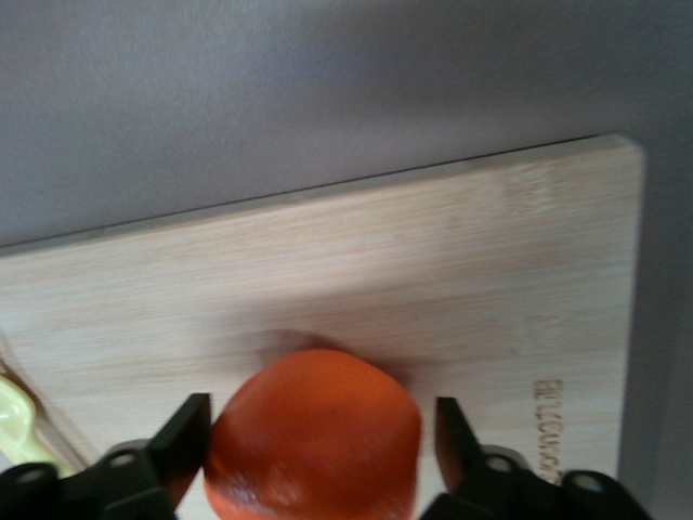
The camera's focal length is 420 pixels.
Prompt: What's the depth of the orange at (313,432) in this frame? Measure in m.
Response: 0.117 m.

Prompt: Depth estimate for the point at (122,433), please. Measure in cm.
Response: 20.5 cm.

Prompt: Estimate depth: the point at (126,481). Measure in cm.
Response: 9.9 cm.

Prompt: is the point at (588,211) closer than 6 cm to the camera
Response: No.

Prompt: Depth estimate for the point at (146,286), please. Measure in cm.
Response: 16.1 cm.

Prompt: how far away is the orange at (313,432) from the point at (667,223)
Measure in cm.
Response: 13.3 cm.

